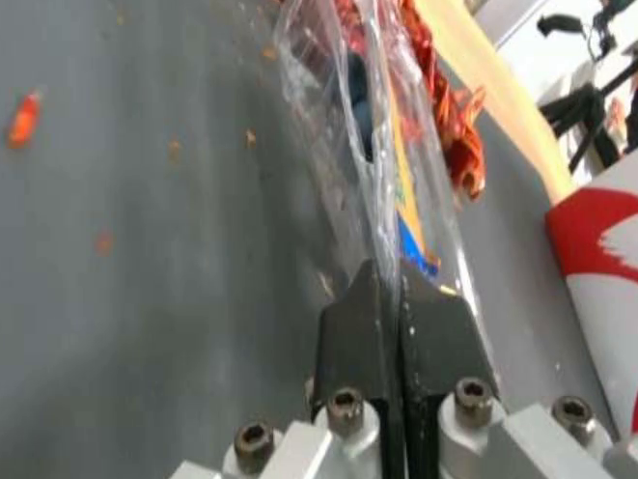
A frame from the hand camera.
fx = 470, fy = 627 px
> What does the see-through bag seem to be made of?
It looks like thin, clear plastic.
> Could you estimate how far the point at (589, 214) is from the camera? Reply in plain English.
That's 48.8 centimetres.
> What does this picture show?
A black-jawed gripper is holding the edge of a clear plastic bag over a dark grey surface.
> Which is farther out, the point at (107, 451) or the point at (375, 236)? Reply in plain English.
The more distant is the point at (375, 236).
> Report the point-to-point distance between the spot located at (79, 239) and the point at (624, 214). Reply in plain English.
~50.0 centimetres
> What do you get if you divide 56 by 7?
Dividing 56 by 7 gives 8.
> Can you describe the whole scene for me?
A gripper with black jaws and metal bolts reaches in from the bottom and pinches a clear plastic bag. Wrinkled red and orange things lie by the bag, and small orange bits are scattered over the dark grey surface. A red and white object sits at the right, with some black equipment in the bright background.
